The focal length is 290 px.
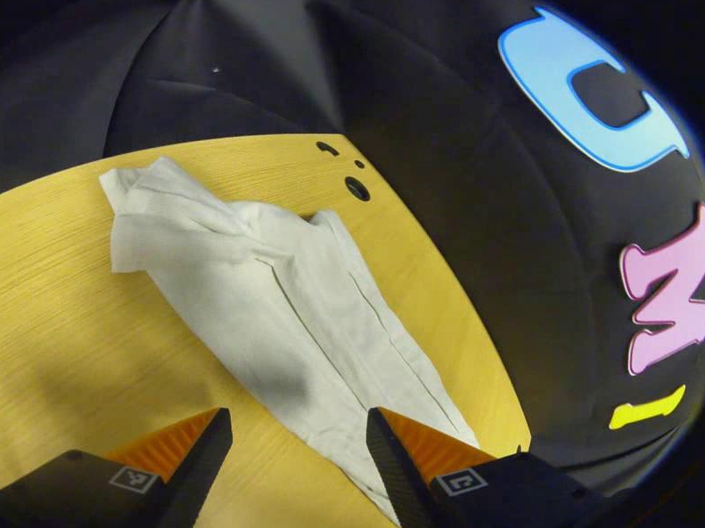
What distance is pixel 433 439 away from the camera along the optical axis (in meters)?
0.097

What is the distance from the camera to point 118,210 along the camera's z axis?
0.512 ft

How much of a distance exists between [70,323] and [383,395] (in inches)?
10.96

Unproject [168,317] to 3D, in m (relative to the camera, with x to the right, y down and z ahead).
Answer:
(-0.123, 0.040, 0.159)

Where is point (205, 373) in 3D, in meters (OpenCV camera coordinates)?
(-0.096, 0.083, 0.158)

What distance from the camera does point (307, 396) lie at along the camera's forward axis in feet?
0.657

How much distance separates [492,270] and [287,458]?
1.652 feet

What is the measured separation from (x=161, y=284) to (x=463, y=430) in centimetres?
43.4

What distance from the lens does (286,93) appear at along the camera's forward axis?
0.484m

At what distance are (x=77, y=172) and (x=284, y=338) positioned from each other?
0.245m

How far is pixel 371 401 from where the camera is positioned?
9.56 inches

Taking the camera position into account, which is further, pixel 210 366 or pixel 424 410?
pixel 424 410

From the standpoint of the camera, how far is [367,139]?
1.791 feet

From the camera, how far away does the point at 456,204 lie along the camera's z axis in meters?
0.501

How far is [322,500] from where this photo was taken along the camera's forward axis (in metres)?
0.157

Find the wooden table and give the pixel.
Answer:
(26, 317)

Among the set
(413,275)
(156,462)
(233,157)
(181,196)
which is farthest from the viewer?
(413,275)

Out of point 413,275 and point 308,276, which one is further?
point 413,275
